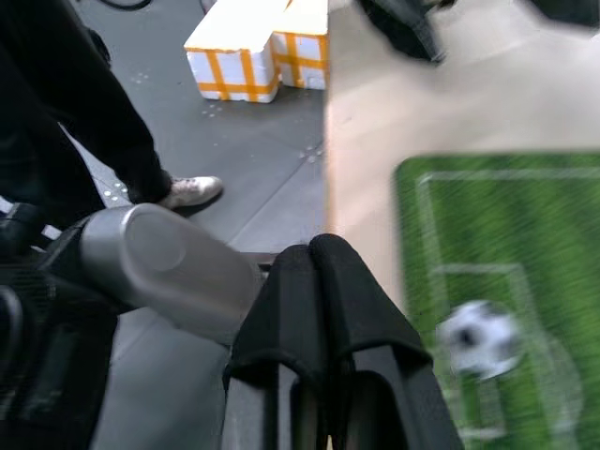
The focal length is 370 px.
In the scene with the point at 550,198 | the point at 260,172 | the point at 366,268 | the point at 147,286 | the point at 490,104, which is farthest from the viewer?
the point at 260,172

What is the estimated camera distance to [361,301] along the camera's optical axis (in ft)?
0.22

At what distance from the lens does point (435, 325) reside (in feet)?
0.45

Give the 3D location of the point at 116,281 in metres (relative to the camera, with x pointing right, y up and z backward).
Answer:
(-0.141, -0.045, -0.290)

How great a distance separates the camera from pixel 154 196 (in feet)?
2.98

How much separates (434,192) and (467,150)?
0.04m

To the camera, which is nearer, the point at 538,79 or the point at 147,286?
the point at 538,79

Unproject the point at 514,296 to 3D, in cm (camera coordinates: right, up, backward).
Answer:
(8.3, -2.8, -14.0)

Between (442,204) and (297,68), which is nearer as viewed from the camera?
(442,204)

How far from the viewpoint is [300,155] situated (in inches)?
39.67

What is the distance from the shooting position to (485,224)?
6.18 inches

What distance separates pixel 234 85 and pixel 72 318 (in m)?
0.98

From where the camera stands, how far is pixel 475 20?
24.4 cm

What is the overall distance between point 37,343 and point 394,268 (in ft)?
0.72

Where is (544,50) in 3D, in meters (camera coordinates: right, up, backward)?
(0.148, 0.104, -0.218)

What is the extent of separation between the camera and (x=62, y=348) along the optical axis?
0.24 m

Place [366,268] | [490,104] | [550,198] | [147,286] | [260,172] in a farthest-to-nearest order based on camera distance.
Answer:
1. [260,172]
2. [147,286]
3. [490,104]
4. [550,198]
5. [366,268]

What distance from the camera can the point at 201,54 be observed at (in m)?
1.05

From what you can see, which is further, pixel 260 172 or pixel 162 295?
pixel 260 172

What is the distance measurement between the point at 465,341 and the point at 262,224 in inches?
31.23

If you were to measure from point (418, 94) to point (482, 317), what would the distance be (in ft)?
0.43

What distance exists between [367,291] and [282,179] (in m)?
0.92

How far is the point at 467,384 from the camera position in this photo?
0.413 feet
